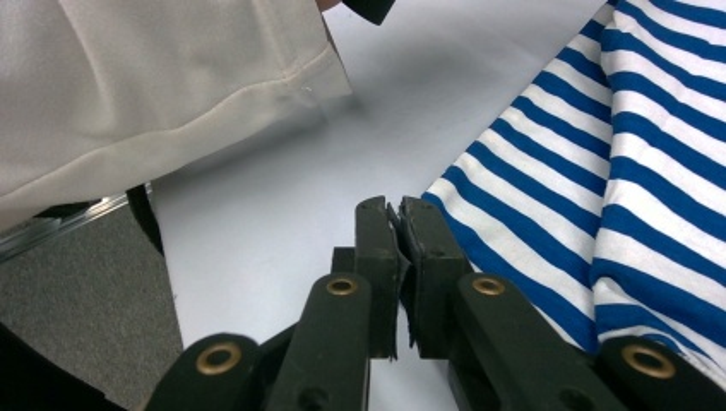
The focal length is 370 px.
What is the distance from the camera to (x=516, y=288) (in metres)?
0.072

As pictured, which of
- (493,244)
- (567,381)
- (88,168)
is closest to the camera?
(567,381)

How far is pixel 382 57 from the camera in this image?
21.8 centimetres

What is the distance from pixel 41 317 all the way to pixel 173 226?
1.238 meters

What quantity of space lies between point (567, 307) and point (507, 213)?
0.138 ft

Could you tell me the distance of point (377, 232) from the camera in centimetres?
9.2

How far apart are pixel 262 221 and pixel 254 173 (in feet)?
0.097

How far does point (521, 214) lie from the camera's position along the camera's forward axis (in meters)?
0.151

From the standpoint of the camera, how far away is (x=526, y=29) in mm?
209

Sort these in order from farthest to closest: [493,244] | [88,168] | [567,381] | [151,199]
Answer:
[151,199] → [88,168] → [493,244] → [567,381]

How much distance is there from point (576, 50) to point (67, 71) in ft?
0.784

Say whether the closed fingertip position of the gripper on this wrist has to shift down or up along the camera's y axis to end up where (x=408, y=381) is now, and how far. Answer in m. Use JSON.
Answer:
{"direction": "down", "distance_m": 0.050}

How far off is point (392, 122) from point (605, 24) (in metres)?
0.132

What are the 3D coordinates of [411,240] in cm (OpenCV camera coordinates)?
(1.2, 0.8, 8.8)

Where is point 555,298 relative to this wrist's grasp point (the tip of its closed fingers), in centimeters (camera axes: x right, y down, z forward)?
(6.0, 2.5, 1.9)

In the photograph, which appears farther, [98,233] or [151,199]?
[98,233]

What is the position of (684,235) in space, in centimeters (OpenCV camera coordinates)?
(11.4, 1.0, 13.0)

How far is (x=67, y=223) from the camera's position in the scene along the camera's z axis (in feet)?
4.029

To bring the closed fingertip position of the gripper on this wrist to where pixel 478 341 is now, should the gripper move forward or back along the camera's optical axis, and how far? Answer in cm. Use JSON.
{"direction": "back", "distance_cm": 4.9}

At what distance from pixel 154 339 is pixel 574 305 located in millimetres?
1078

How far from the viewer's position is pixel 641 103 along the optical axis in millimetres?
166

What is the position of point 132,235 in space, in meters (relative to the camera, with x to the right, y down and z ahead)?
(-0.716, 0.092, 1.155)

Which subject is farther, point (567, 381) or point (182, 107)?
point (182, 107)

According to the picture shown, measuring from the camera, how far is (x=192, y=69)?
16.3 cm

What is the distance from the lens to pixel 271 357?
0.064 m

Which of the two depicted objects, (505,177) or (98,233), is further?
(98,233)

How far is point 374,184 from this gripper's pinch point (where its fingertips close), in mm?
63
